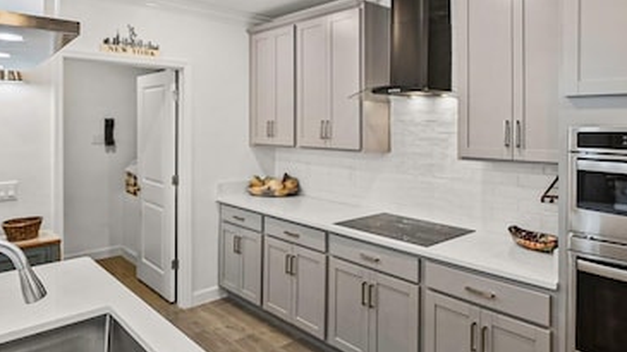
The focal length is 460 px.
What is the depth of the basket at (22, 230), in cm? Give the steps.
Opposite edges: (1, 228), (42, 223)
Real span ≈ 25.4 cm
Apparent span = √((42 − 1)² + (228 − 223)²) = 41 px
Distance = focal length × real span ÷ apparent span = 460 × 25.4 ÷ 41 = 285.0 cm
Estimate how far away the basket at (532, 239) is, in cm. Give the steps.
Opposite edges: (508, 232), (558, 245)
Real span ≈ 27.4 cm
Apparent span = √((558 − 508)² + (245 − 232)²) = 52 px
Distance = focal length × real span ÷ apparent span = 460 × 27.4 ÷ 52 = 242.4 cm
